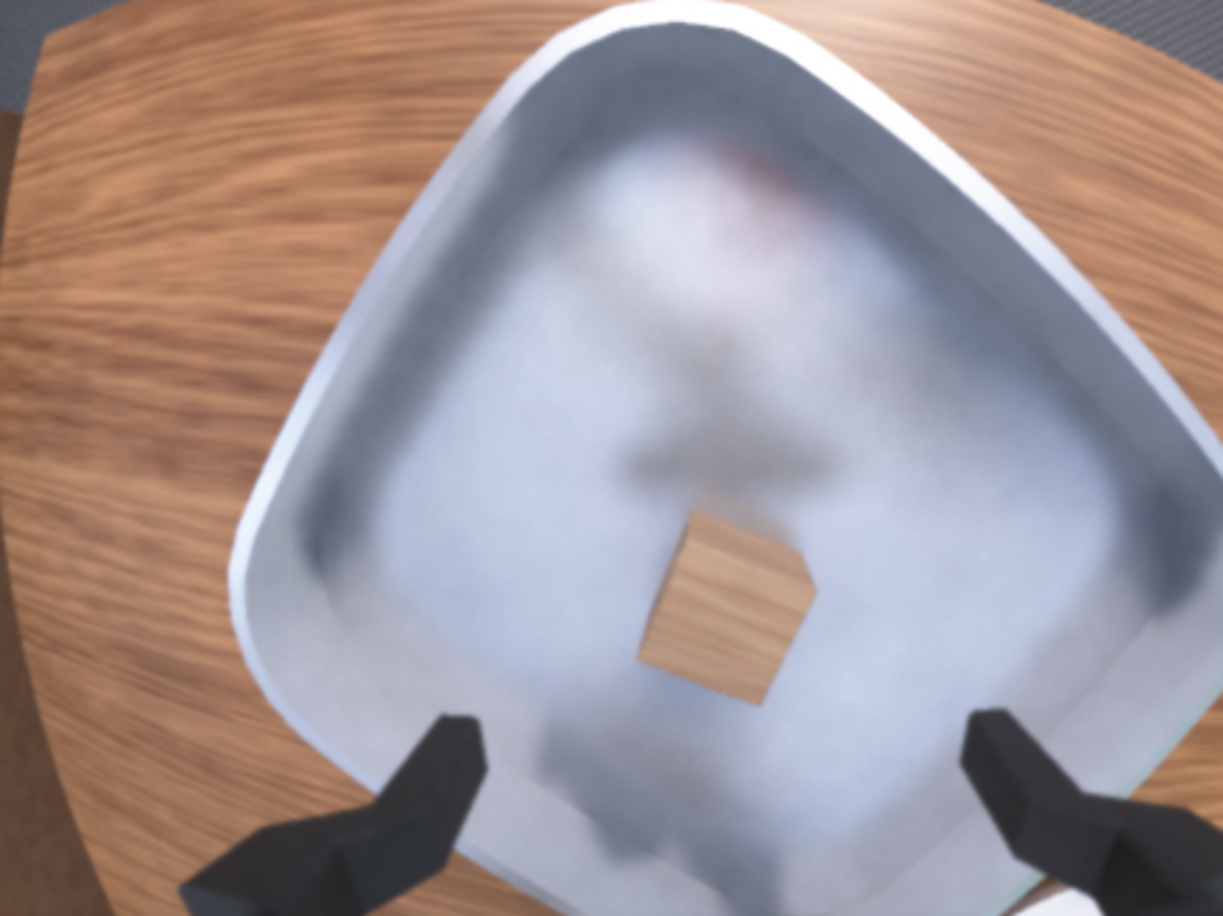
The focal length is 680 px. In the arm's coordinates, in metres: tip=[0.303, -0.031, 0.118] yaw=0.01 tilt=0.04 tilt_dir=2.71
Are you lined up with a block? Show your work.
Block: pixel (727, 610)
Spot straight below the gripper: (725, 592)
Gap right in the image: about 0.000 m
Gap up in the image: about -0.004 m
Image right, in the arm's axes = (cos(yaw), sin(yaw)) = (cos(0.01), sin(0.01)) = (1.000, 0.010)
Image up, in the arm's axes = (-sin(yaw), cos(yaw)) = (-0.010, 1.000)
Move = gap right * image right + gap up * image up = 0.000 * (1.000, 0.010) + (-0.004) * (-0.010, 1.000) = (0.000, -0.004) m
Goal = tip + move = (0.303, -0.031) + (0.000, -0.004) = (0.303, -0.035) m
Distance to move = sqrt(0.000^2 + (-0.004)^2) = 0.004 m
Lined up (within 0.02 m)? 0.004 < 0.02, so yes
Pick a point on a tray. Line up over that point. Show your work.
Tray: pixel (786, 395)
Spot straight below the gripper: (725, 592)
Gap right in the image: about 0.015 m
Gap up in the image: about 0.043 m
Image right, in the arm's axes = (cos(yaw), sin(yaw)) = (cos(0.01), sin(0.01)) = (1.000, 0.010)
Image up, in the arm's axes = (-sin(yaw), cos(yaw)) = (-0.010, 1.000)
Move = gap right * image right + gap up * image up = 0.015 * (1.000, 0.010) + 0.043 * (-0.010, 1.000) = (0.015, 0.043) m
Goal = tip + move = (0.303, -0.031) + (0.015, 0.043) = (0.318, 0.012) m
Distance to move = sqrt(0.015^2 + 0.043^2) = 0.046 m
Lined up already (within 0.02 m)? 0.046 >= 0.02, so no
